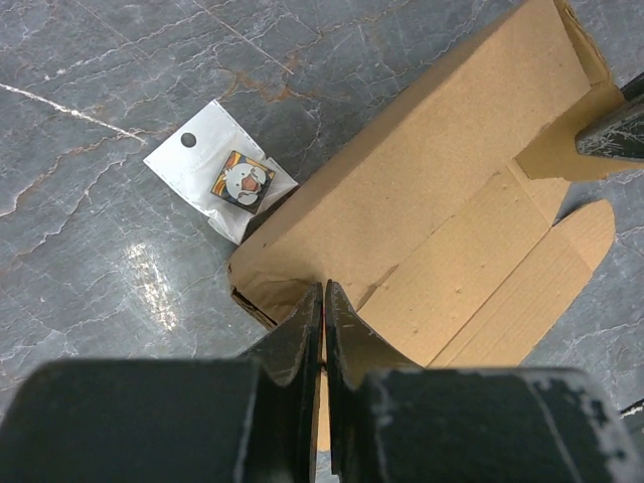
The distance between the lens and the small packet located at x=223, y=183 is 0.209 meters.
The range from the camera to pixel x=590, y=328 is 0.295 meters.
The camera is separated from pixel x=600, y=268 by 0.293 meters.
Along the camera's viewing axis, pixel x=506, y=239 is 0.266 meters out.
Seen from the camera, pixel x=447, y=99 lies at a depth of 0.154 meters.
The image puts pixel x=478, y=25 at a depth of 0.252 meters.
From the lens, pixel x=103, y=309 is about 0.208 meters away.
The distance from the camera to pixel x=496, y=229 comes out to 0.263 meters.
